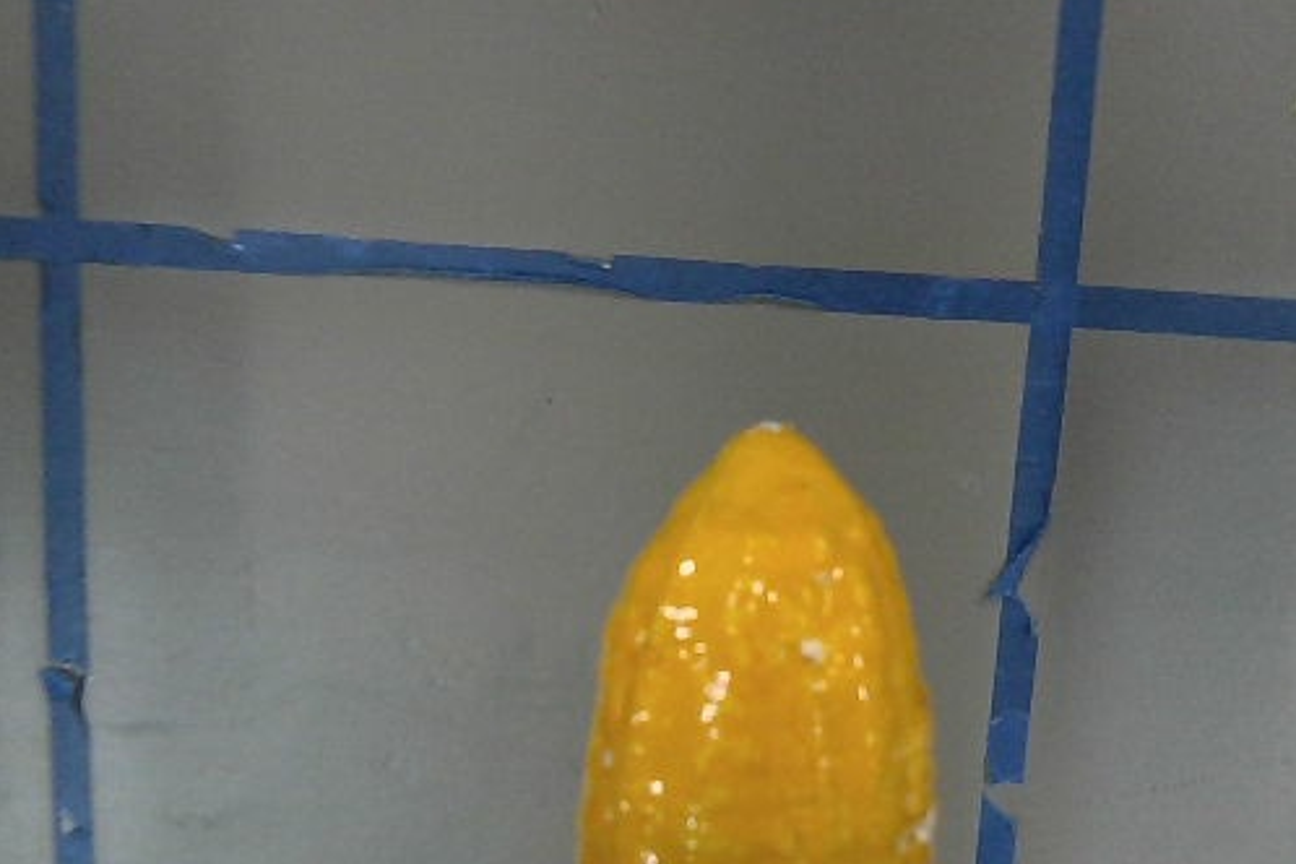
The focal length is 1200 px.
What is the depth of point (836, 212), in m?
0.294
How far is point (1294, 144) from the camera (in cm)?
29.1
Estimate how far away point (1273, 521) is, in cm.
30.6
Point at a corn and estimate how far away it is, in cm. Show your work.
Position in the image: (761, 784)
Edges: (584, 811), (935, 811)
Apparent size = 935 - 584 = 351 px
Physical size ≈ 3.9 cm
Depth = focal length · physical size / apparent size = 1200 · 3.9 / 351 = 13.3 cm
